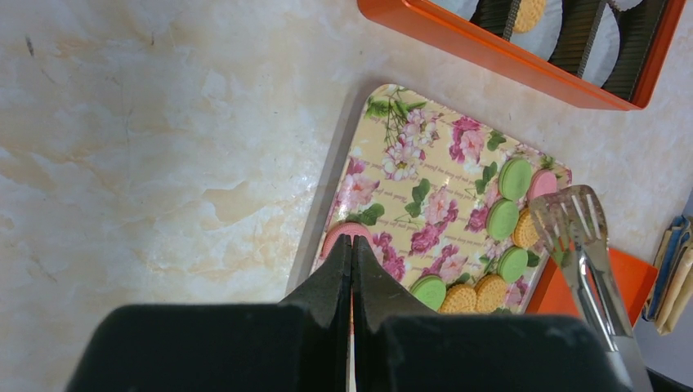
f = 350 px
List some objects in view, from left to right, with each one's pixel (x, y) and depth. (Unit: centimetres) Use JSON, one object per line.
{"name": "floral tray", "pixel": [421, 174], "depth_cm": 31.7}
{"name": "yellow waffle cookie", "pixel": [460, 298], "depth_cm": 37.4}
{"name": "yellow waffle cookie", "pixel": [491, 290], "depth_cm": 39.8}
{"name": "green round cookie", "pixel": [502, 218], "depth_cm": 37.6}
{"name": "green round cookie", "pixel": [513, 263], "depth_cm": 40.8}
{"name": "green round cookie", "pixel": [516, 176], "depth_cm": 37.1}
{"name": "yellow waffle cookie", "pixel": [525, 235], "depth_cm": 39.9}
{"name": "white plate", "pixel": [541, 41], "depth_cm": 33.2}
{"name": "pink round cookie", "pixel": [543, 182], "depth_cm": 39.7}
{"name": "white plate", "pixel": [603, 55], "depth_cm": 38.0}
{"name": "orange rectangular box", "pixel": [634, 278], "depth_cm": 60.0}
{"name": "orange rectangular box", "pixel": [644, 53], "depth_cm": 36.2}
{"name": "folded cloth", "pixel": [675, 240], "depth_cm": 60.8}

